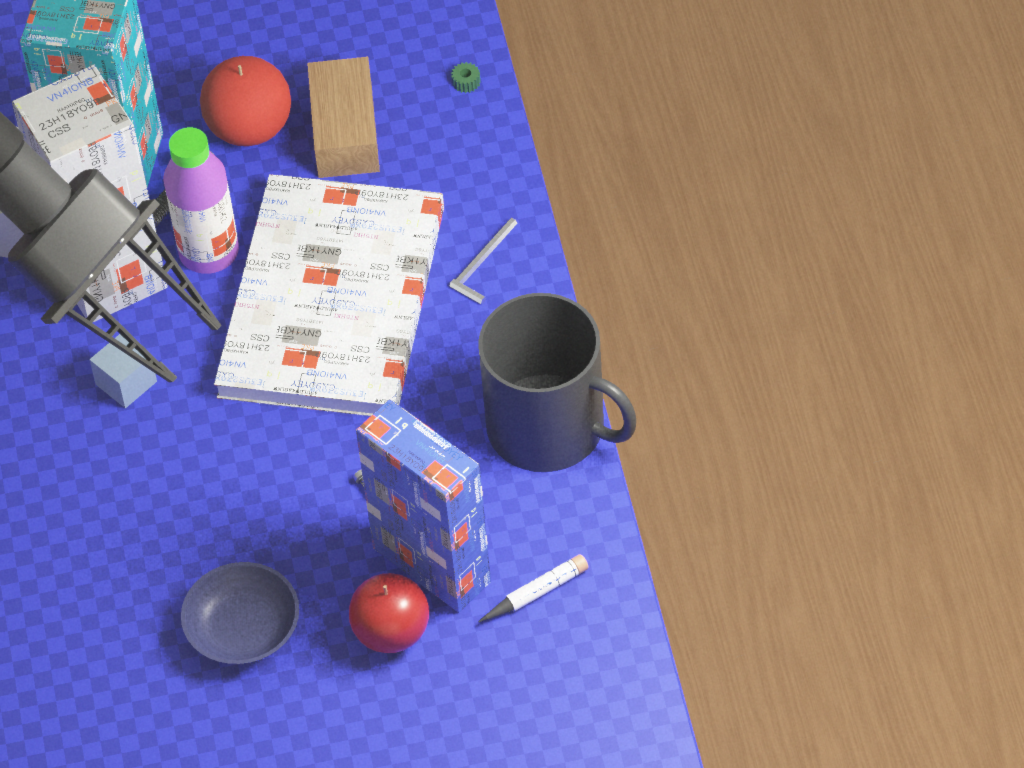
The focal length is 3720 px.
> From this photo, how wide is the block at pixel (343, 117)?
About 0.05 metres, judging by the image.
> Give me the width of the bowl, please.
0.09 metres or so.
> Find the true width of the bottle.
It's about 0.05 metres across.
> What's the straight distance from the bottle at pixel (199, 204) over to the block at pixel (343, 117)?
Close to 0.17 metres.
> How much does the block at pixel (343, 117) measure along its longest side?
My estimate is 0.10 metres.
